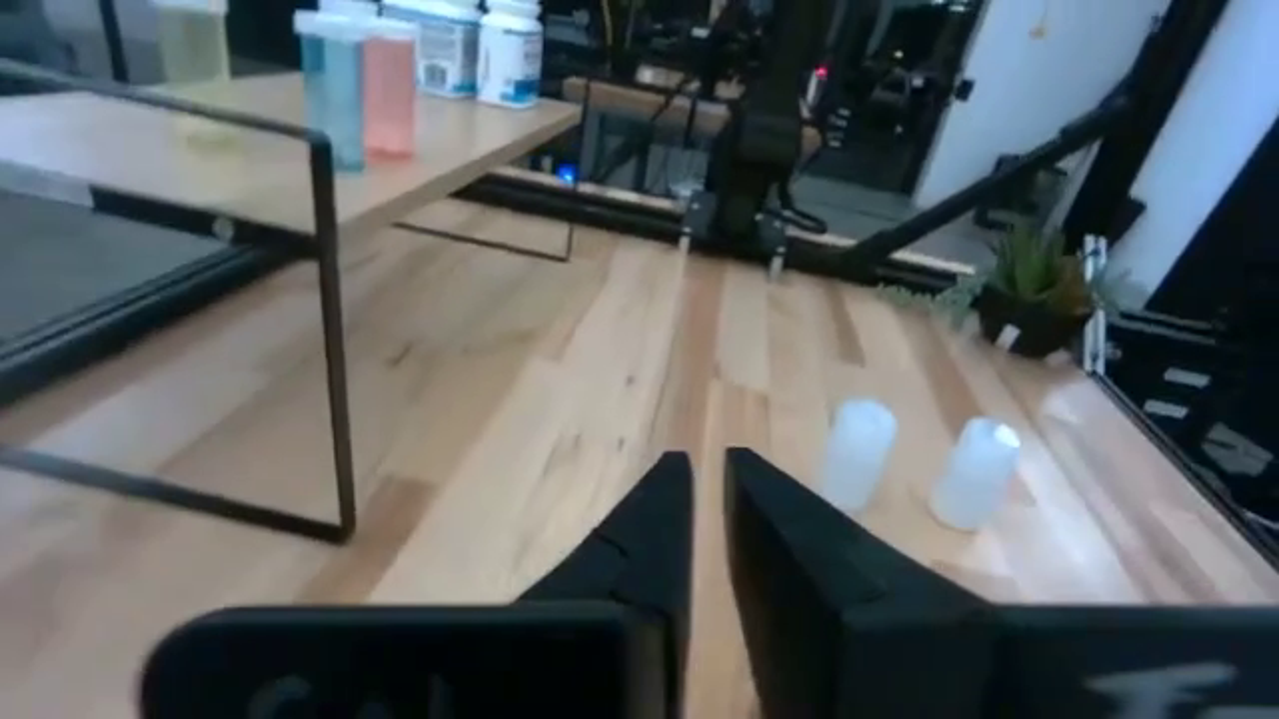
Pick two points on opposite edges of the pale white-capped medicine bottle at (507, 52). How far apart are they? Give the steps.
Physical size ~ 4.6 cm
Endpoints: (479, 52), (539, 54)
Size in the image = sqrt((539 - 479)**2 + (54 - 52)**2) = 60 px
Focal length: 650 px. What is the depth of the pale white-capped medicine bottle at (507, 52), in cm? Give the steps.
Distance = focal length * physical size / size in the image = 650 * 4.6 / 60 = 49.8 cm
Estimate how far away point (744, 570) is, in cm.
8.8
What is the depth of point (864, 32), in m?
2.086
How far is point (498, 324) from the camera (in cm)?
50.9
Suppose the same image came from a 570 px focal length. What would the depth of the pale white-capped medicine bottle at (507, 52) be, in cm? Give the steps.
Distance = focal length * physical size / size in the image = 570 * 4.6 / 60 = 43.7 cm
